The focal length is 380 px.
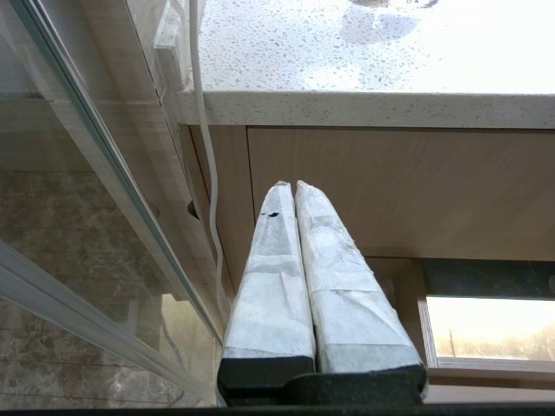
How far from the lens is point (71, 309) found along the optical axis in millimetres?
224

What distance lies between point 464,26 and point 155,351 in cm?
42.8

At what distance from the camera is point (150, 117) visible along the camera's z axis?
0.974 feet

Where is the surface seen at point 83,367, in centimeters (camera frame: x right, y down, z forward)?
(-47.6, 39.0, 89.0)

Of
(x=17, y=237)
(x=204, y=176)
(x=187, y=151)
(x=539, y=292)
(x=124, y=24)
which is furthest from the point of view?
(x=539, y=292)

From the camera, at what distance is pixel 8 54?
17.9 cm

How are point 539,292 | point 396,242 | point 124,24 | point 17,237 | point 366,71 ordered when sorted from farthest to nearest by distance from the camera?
point 539,292
point 396,242
point 366,71
point 124,24
point 17,237

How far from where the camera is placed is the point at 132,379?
88.1cm

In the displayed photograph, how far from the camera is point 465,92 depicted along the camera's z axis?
30.4cm

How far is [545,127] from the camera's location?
0.335 metres

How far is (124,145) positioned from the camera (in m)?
0.289

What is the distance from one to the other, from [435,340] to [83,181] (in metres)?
0.731

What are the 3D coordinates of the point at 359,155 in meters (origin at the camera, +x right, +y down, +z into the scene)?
(0.086, -0.056, 0.404)

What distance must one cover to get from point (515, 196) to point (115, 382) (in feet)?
2.960

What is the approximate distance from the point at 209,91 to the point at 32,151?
0.141 m

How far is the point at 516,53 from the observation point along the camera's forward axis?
1.084 ft

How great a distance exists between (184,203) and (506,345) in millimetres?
710

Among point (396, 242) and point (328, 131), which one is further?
point (396, 242)

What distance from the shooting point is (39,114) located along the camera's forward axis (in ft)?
0.672

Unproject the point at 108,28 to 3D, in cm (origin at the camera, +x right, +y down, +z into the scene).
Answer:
(-10.6, -11.3, 23.2)

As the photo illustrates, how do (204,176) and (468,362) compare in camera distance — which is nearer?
(204,176)

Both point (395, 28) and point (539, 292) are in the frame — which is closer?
point (395, 28)

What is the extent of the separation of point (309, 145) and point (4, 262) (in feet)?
0.947
